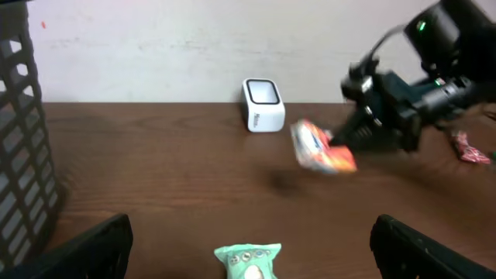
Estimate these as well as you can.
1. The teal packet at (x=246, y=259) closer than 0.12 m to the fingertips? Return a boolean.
false
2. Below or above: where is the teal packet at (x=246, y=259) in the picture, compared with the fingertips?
below
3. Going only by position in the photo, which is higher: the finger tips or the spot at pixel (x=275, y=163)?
the spot at pixel (x=275, y=163)
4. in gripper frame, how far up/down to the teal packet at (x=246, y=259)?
down by 0.194 m
